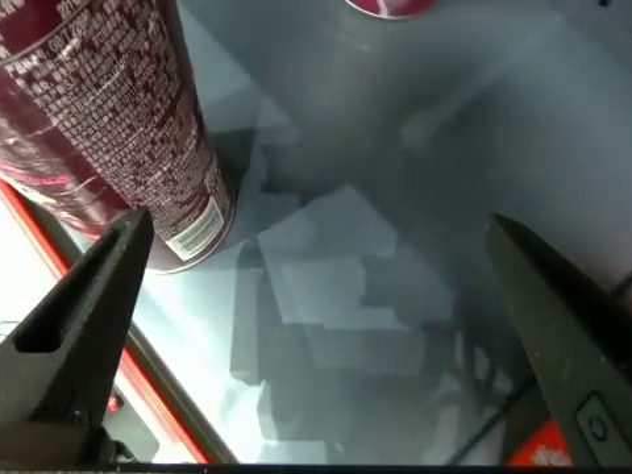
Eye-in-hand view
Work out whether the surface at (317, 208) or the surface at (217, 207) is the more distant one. the surface at (317, 208)
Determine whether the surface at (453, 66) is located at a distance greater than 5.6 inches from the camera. yes
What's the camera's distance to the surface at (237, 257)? 8.3 inches
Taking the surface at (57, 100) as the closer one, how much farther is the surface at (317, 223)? 5.7 inches
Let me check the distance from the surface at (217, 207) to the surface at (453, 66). 6.2 inches
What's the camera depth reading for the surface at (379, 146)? 9.1 inches
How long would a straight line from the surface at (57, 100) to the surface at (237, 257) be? 5.6 inches
